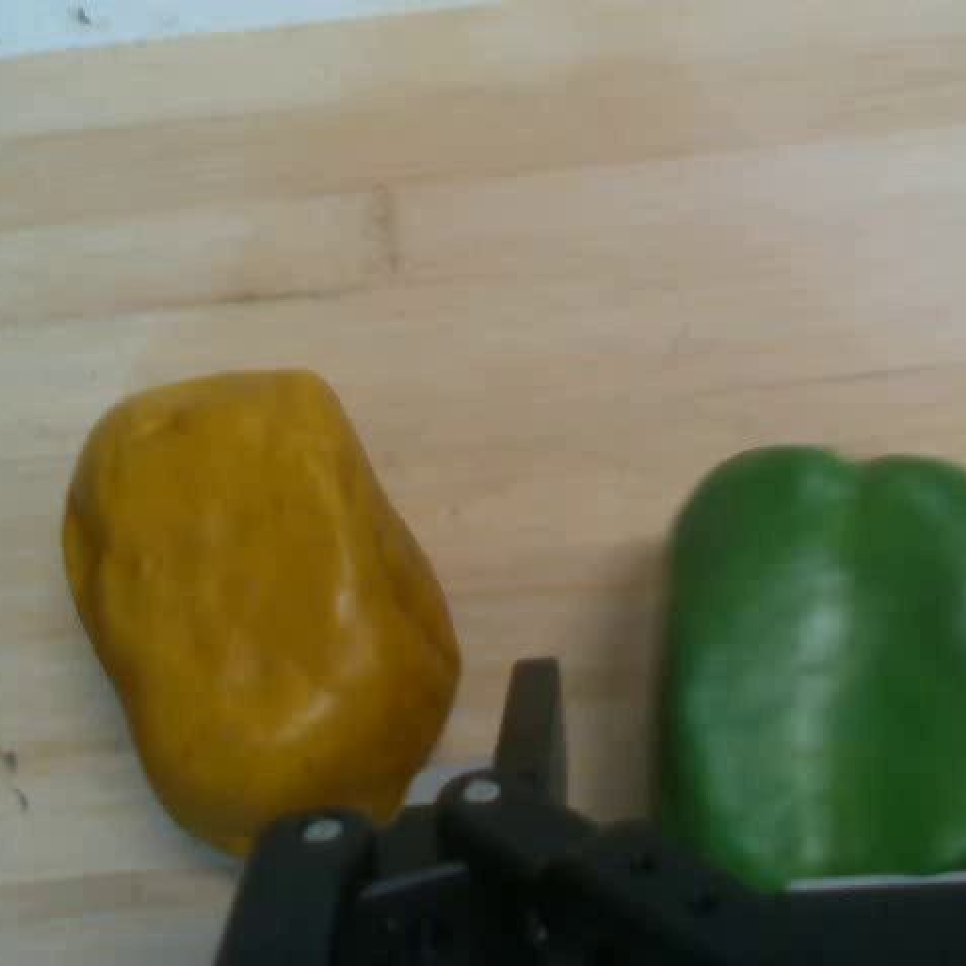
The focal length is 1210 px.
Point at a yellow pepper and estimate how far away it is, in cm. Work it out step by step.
Pixel: (258, 594)
Edge pixels: (104, 672), (416, 540)
Size in the image = √((416 − 104)² + (672 − 540)²) = 339 px
Real size ≈ 5.7 cm
Depth = focal length × real size ÷ size in the image = 1210 × 5.7 ÷ 339 = 20.3 cm
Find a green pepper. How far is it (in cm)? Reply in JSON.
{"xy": [850, 665], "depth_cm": 19.3}
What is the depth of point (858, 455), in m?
0.258
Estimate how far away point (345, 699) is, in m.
0.203
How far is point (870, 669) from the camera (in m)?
0.193
